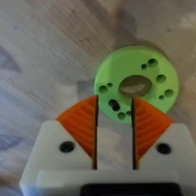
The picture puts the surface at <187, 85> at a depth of 0.219 m.
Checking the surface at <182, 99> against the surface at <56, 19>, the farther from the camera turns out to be the surface at <182, 99>.
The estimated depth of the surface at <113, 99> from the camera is 0.216 m.
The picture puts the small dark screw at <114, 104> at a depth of 0.217 m.
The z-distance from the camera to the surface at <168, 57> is 0.206 m.
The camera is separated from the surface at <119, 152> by 0.278 m.
